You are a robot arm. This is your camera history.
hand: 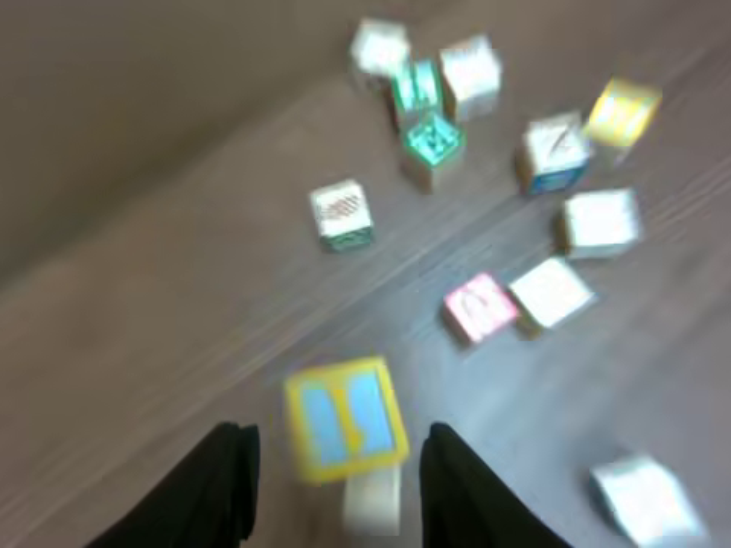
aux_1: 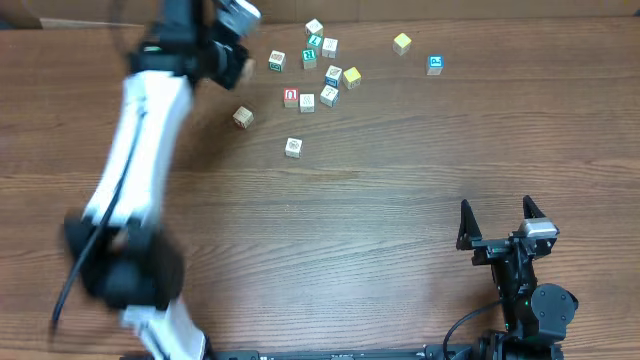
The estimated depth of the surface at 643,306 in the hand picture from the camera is 322 mm.
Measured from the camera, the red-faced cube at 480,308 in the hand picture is 304 mm away.
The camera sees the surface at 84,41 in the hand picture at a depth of 249 mm.
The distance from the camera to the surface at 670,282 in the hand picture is 325 mm.
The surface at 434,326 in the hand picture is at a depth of 328 mm.
